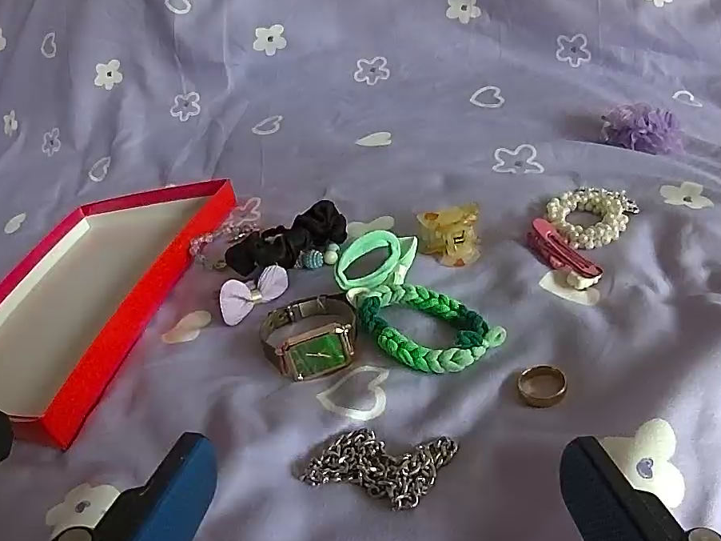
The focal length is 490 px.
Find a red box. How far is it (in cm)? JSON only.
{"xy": [38, 354], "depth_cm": 31.6}
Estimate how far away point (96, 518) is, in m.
0.174
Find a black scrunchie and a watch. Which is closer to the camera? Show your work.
Black scrunchie: pixel (323, 223), depth ≈ 32.1 cm
Watch: pixel (309, 354), depth ≈ 24.7 cm
Depths: 24.7 < 32.1
Answer: watch
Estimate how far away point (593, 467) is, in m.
0.093
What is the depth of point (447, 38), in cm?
53.3
